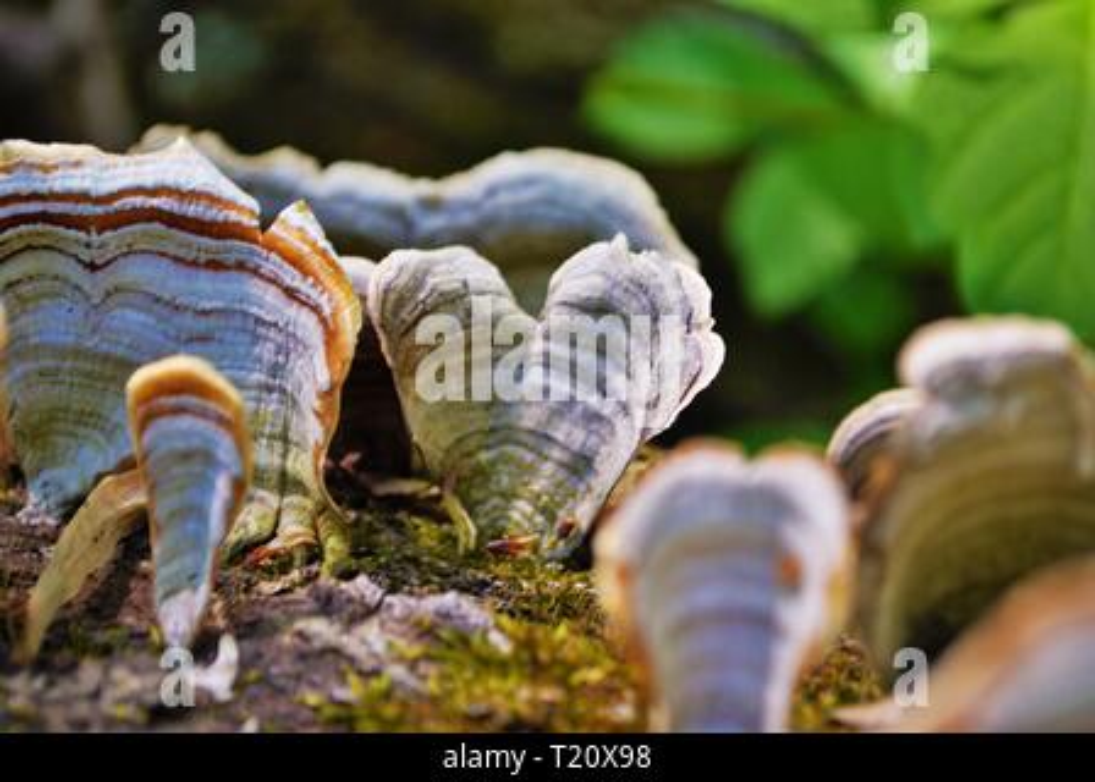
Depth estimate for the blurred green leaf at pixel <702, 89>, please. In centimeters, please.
Roughly 29.6cm.
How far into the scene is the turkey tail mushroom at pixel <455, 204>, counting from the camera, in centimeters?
Roughly 20.7cm.
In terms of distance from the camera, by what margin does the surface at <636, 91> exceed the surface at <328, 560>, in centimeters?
Roughly 14.5cm.
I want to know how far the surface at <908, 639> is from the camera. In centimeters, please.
Roughly 15.0cm.
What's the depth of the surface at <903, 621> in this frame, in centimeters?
Roughly 14.9cm.
